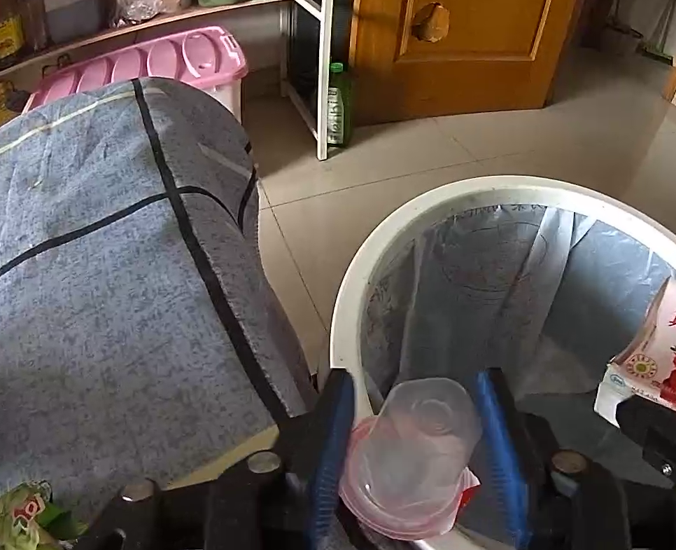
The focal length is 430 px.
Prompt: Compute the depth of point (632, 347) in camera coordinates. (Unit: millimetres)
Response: approximately 147 mm

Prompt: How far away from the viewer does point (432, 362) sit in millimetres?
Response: approximately 286 mm

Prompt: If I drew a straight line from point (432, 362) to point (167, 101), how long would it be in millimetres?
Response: approximately 293 mm

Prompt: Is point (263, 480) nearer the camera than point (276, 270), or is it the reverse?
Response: point (263, 480)

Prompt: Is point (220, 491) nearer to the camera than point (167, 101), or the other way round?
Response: point (220, 491)

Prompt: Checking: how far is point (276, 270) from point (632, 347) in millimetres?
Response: approximately 776 mm

